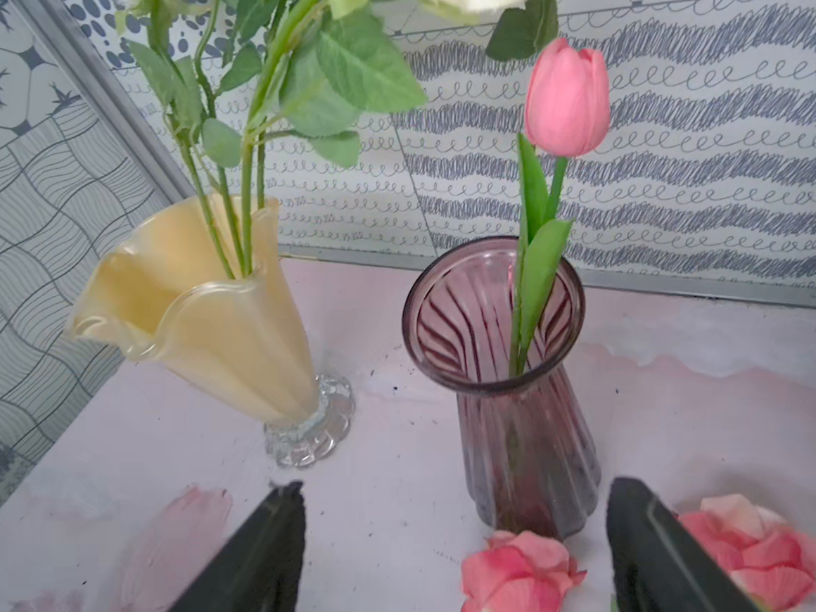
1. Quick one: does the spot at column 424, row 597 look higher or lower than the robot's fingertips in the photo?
Lower.
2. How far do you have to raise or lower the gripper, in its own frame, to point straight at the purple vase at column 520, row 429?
0.125 m down.
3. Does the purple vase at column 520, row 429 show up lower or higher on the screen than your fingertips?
Higher.
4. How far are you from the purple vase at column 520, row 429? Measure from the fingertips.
~0.187 m.
